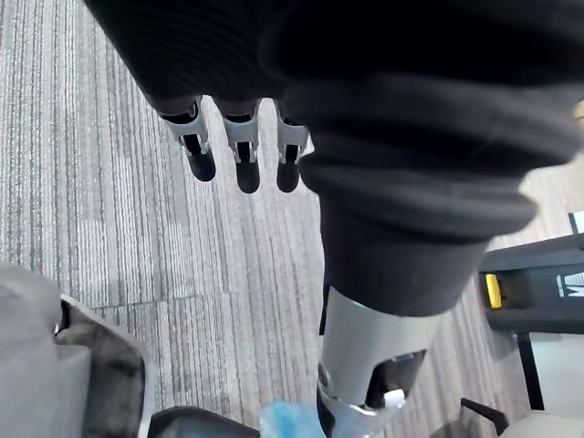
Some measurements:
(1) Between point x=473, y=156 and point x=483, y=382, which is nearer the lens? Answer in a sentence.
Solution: Between point x=473, y=156 and point x=483, y=382, the nearer to the camera turns out to be point x=473, y=156.
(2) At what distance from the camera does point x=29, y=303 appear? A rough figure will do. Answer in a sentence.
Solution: In this image, the depth of point x=29, y=303 is roughly 15 centimetres.
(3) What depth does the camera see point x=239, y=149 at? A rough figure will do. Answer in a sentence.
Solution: Relative to the camera, point x=239, y=149 sits at a depth of 16 centimetres.
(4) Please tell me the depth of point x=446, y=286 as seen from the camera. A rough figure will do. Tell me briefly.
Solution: In camera coordinates, point x=446, y=286 has a depth of 6 centimetres.
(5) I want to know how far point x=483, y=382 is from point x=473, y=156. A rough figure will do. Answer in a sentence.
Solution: Measured in 3D, the distance from point x=483, y=382 to point x=473, y=156 is 93 centimetres.
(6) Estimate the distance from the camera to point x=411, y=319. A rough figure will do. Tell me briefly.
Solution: In camera coordinates, point x=411, y=319 has a depth of 6 centimetres.
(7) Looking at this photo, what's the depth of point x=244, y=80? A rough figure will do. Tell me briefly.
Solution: The scene depth at point x=244, y=80 is 7 centimetres.
